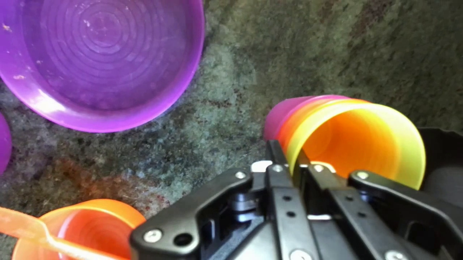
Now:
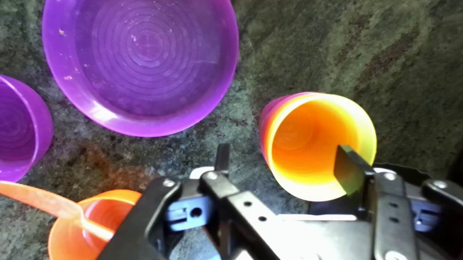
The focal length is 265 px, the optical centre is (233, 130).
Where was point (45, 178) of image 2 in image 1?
[11, 197]
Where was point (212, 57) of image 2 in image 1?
[178, 32]
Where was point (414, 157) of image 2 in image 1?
[433, 117]
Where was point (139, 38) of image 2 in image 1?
[93, 22]
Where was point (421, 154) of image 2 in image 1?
[442, 113]
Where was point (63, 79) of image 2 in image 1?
[13, 78]
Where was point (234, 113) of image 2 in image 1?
[214, 93]
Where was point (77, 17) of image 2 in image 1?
[23, 9]
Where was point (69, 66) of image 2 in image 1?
[20, 64]
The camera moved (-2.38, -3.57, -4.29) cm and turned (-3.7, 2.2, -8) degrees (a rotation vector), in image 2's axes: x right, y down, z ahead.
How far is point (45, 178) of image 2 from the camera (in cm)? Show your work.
Same point in image 1: (11, 197)
Lens distortion: small
With the camera's turn undone = (11, 197) rotated by (3.7, -2.2, 8) degrees = (-11, 148)
Shift in x = -11 − 45 = -56 px
Pixels from centre = -11 − 233 = -244 px
Depth = (focal length × move right − pixels from centre × move ahead) ÷ shift = (265 × (-2.38) − (-244) × (-4.29)) ÷ (-56) = (-630.7 − 1046.76) ÷ (-56) = -1677.46 ÷ (-56) = 30.0 cm
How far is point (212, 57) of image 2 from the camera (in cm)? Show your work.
Same point in image 1: (178, 32)
Lens distortion: small
With the camera's turn undone = (178, 32) rotated by (3.7, -2.2, 8) degrees = (182, 3)
Shift in y = 3 − 57 = -54 px
Pixels from centre = 3 − 130 = -127 px
Depth = (focal length × move down − pixels from centre × move ahead) ÷ shift = (265 × (-3.57) − (-127) × (-4.29)) ÷ (-54) = (-946.05 − 544.83) ÷ (-54) = -1490.88 ÷ (-54) = 27.6 cm
